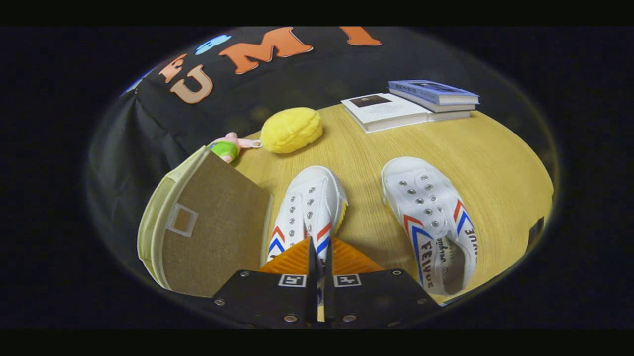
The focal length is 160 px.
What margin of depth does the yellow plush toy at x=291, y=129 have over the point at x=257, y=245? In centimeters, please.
7.5 centimeters
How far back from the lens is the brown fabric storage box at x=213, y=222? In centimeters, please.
15.2 centimeters
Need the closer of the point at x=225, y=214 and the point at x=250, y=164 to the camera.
the point at x=225, y=214
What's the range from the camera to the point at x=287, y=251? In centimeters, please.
11.5 centimeters
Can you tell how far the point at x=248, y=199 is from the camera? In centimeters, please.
21.6 centimeters
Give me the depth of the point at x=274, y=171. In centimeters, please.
31.8 centimeters
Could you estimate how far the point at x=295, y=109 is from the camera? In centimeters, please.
28.9 centimeters
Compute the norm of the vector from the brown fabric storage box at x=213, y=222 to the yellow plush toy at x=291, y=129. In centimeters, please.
22.1 centimeters
